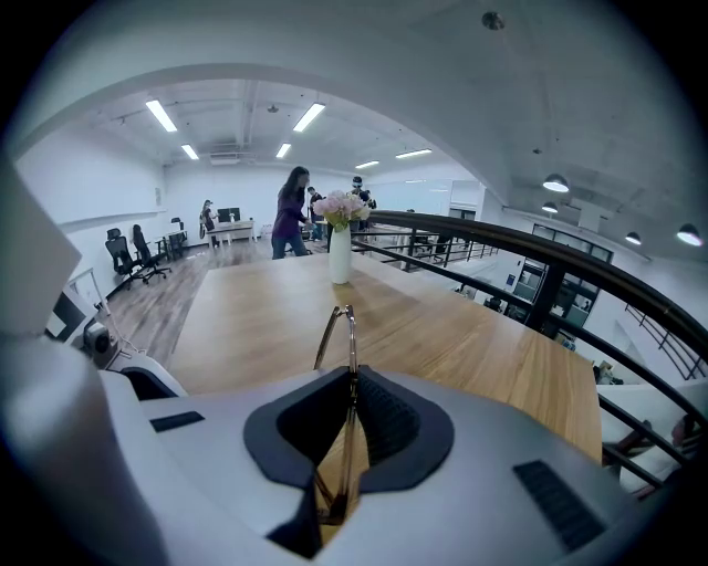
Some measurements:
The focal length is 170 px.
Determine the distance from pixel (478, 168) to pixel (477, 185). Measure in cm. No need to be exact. 137 cm
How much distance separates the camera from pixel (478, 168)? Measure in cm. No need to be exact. 235 cm
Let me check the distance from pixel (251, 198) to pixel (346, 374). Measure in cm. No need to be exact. 611 cm
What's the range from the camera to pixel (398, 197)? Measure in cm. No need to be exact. 470 cm
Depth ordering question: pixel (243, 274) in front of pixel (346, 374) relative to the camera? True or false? false
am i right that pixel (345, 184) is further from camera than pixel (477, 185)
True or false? true
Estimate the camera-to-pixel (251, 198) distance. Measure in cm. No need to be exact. 446 cm
